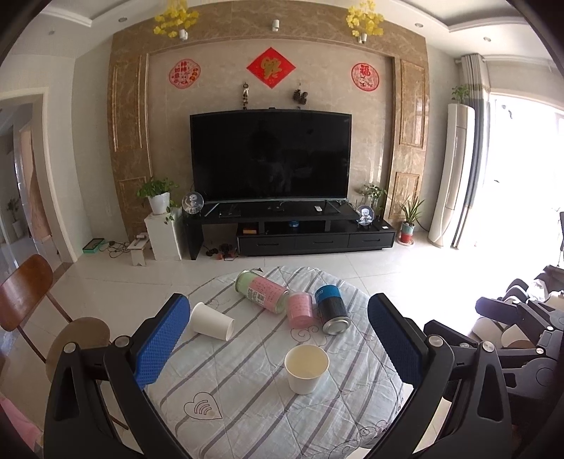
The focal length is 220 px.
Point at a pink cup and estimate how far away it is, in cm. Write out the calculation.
Position in the image: (298, 305)
Opposite edges: (286, 313), (312, 307)
Span in pixels = √((312 − 286)² + (313 − 307)²) = 27 px
Real span ≈ 5.9 cm
Depth = focal length × real span / span in pixels = 220 × 5.9 / 27 = 48.1 cm
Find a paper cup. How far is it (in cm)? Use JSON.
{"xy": [206, 321], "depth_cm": 41.5}
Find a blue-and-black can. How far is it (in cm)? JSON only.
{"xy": [335, 321], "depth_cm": 42.3}
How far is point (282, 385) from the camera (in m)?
0.336
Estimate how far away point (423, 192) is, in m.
2.187
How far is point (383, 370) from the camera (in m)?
0.339
